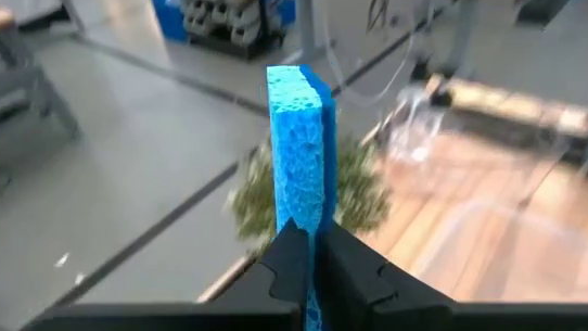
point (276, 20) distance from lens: 3.20 m
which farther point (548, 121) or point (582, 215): Point (548, 121)
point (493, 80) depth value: 2.42 m
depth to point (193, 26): 3.29 m
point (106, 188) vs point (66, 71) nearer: Point (106, 188)
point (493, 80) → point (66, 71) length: 3.58 m
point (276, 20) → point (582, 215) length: 3.07 m
